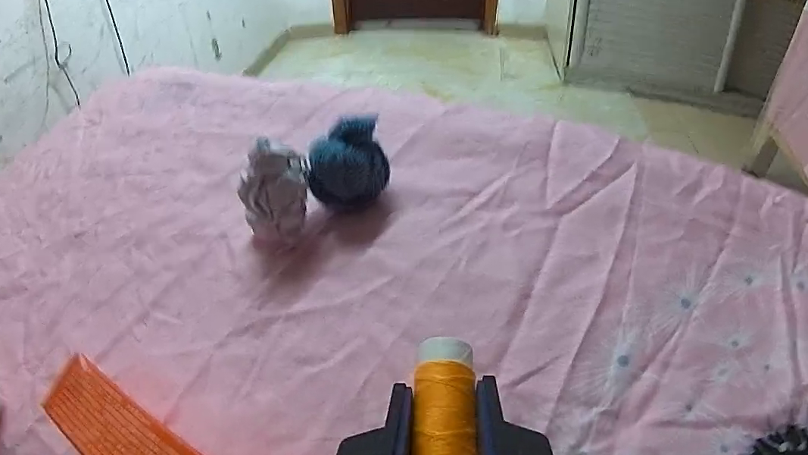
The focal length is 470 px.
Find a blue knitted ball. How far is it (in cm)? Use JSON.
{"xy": [352, 166], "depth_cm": 17.5}
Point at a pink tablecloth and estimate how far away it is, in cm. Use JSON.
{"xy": [590, 258], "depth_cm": 17.1}
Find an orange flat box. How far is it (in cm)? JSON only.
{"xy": [135, 447], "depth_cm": 9.7}
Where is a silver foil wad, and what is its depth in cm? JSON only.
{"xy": [274, 201], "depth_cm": 16.0}
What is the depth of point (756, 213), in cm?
18.8
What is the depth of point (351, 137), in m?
0.18
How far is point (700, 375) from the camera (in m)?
0.14
